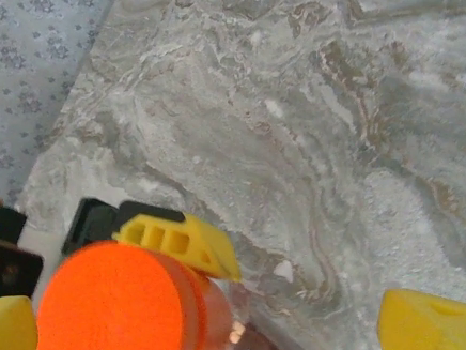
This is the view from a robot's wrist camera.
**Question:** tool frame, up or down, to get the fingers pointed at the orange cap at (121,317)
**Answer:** down

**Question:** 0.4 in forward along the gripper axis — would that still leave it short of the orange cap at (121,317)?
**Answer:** yes

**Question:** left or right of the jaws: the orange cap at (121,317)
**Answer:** left

